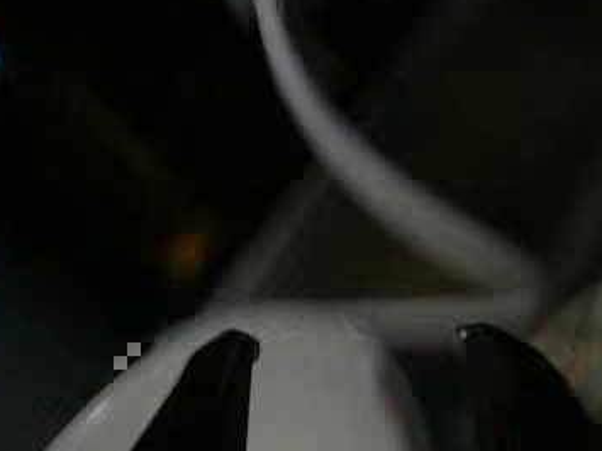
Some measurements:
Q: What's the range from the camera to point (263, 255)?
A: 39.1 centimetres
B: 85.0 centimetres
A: A
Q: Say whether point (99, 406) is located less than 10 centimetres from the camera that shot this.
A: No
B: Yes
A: A
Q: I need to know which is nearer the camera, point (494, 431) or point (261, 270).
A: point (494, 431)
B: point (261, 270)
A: A
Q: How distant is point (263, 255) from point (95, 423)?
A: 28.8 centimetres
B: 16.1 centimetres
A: B
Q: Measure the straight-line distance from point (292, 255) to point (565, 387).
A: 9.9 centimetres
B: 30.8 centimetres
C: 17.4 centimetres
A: B
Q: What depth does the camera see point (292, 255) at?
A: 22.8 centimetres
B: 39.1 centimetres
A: B
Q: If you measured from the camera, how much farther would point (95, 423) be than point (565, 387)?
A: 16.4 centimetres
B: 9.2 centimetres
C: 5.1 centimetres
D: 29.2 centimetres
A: A
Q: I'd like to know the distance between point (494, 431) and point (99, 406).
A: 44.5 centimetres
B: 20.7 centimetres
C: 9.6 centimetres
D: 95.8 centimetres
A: B
